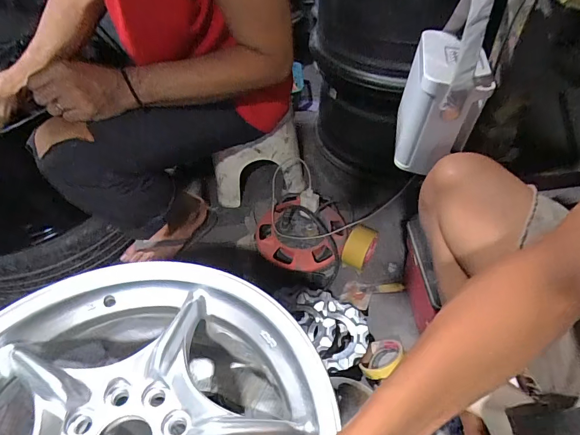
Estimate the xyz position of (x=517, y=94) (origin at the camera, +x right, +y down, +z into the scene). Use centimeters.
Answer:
(33.9, -18.4, 54.7)

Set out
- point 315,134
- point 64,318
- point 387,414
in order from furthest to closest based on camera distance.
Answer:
point 315,134
point 64,318
point 387,414

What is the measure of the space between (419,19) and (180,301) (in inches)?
28.69

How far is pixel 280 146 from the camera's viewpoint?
87.8 centimetres

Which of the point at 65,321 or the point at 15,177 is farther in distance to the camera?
the point at 15,177

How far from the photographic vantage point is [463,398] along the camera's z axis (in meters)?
0.29

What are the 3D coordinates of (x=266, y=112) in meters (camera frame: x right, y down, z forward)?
(-0.047, -0.211, 0.737)

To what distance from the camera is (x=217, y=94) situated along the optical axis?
57.0 cm

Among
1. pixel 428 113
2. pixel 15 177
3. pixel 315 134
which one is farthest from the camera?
pixel 315 134

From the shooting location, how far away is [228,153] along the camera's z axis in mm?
869

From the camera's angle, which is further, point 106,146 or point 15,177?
point 15,177

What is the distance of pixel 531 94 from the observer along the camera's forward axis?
559mm

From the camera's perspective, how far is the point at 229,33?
0.57 m

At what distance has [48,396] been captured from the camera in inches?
14.23

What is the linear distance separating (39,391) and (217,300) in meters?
0.20

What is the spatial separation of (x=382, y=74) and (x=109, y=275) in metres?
0.64

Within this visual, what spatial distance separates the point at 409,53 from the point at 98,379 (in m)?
0.74

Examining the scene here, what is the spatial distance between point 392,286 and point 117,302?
55.3 centimetres

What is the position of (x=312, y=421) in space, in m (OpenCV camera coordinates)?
(0.023, 0.210, 0.378)

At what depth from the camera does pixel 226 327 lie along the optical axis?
48.7 centimetres

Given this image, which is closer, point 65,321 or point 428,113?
point 65,321

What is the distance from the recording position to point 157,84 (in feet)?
1.80

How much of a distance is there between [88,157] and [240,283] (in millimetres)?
278
